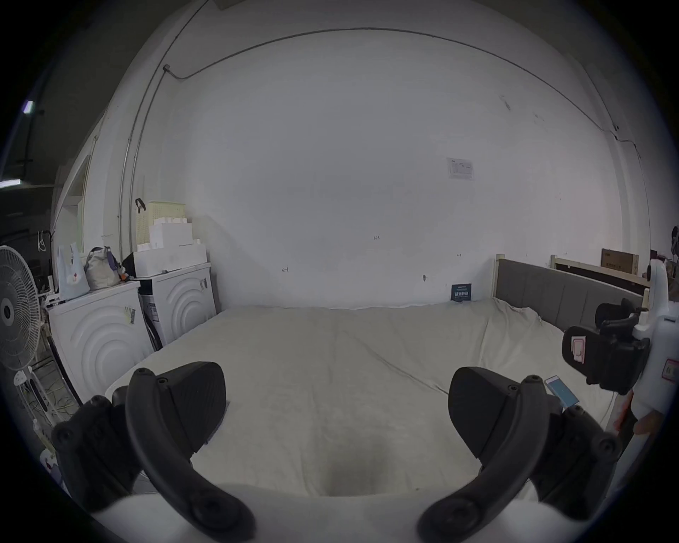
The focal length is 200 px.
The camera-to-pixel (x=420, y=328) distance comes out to 0.94 m.
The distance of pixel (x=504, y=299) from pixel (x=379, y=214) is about 1.06 m.
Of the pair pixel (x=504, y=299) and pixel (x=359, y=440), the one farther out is pixel (x=504, y=299).
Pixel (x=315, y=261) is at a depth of 1.38 m.
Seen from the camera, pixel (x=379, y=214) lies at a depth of 1.29 m.
